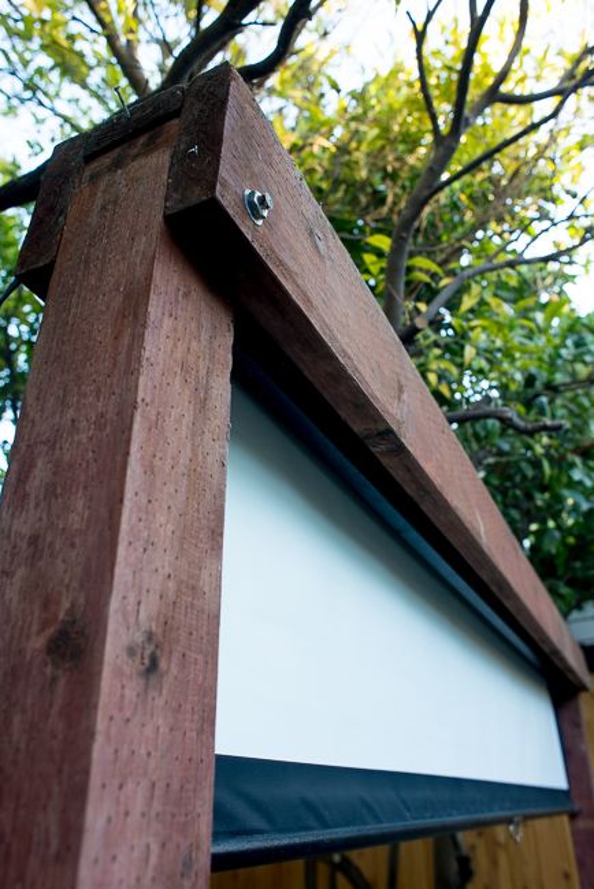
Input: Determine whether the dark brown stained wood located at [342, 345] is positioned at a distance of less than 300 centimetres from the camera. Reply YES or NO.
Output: YES
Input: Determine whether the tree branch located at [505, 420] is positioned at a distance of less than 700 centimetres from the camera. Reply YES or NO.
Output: YES
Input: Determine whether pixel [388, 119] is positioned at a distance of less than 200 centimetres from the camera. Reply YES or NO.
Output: NO
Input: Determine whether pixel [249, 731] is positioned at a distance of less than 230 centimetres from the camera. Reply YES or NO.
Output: YES
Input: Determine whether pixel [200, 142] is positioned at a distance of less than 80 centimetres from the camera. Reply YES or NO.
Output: NO
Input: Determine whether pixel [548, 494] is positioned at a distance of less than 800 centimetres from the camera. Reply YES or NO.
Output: YES
